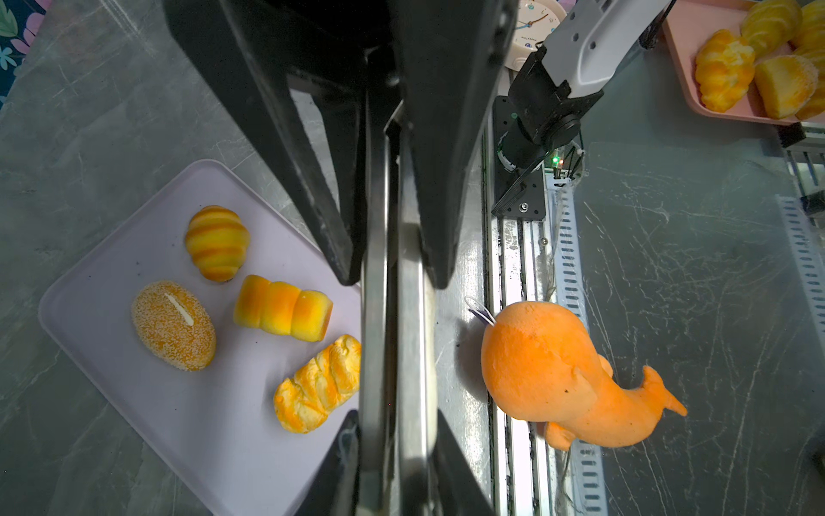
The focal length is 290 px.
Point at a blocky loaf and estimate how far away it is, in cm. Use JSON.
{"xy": [282, 308], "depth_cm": 29.7}
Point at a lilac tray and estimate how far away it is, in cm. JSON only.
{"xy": [133, 250], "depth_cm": 37.1}
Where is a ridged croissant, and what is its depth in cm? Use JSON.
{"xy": [216, 243], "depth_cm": 33.7}
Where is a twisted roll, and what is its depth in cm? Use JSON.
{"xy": [318, 384], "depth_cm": 30.5}
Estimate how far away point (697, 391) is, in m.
0.373
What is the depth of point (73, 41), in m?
0.449
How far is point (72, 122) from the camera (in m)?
0.414
